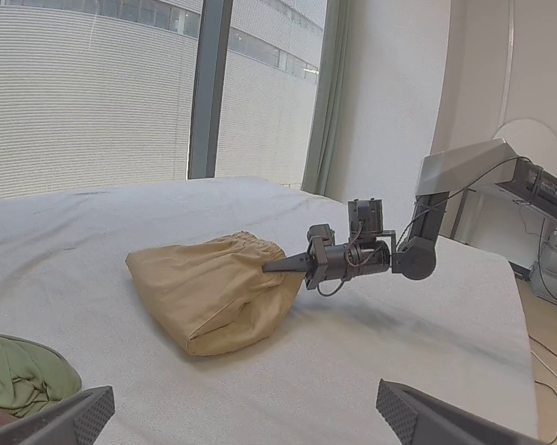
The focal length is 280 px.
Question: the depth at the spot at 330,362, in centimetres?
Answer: 35.4

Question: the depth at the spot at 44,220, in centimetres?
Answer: 60.7

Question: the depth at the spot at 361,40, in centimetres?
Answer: 191.3

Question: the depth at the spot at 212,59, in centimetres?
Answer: 135.6

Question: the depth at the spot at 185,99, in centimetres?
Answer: 142.1

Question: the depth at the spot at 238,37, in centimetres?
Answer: 149.3

